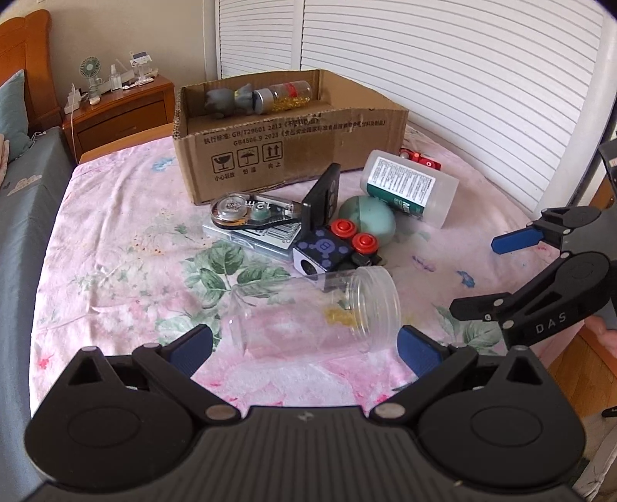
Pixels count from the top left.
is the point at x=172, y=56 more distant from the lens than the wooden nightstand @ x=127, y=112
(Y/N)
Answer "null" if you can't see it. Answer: Y
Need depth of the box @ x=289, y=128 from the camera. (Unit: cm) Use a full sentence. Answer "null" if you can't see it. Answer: The depth of the box @ x=289, y=128 is 24.8 centimetres.
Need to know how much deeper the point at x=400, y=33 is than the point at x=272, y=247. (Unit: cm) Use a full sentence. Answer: Taking the point at x=272, y=247 as the reference, the point at x=400, y=33 is farther away by 21.9 centimetres.
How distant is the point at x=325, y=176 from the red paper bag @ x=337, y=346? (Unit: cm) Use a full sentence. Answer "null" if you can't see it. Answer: null
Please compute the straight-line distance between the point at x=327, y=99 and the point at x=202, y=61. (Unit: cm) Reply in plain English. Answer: Straight-line distance, the point at x=327, y=99 to the point at x=202, y=61: 122.7 centimetres.
